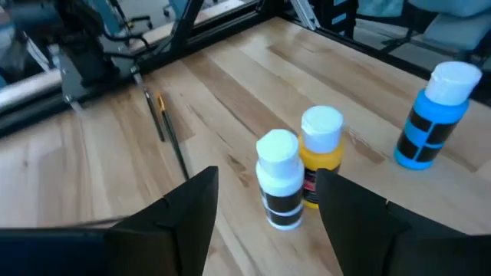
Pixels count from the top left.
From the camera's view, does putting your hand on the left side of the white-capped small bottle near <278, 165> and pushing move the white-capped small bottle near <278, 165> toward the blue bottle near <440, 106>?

Yes.

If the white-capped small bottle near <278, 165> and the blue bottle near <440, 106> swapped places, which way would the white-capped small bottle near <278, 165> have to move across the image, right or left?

Right.

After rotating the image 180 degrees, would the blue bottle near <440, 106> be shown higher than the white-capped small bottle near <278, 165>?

No.

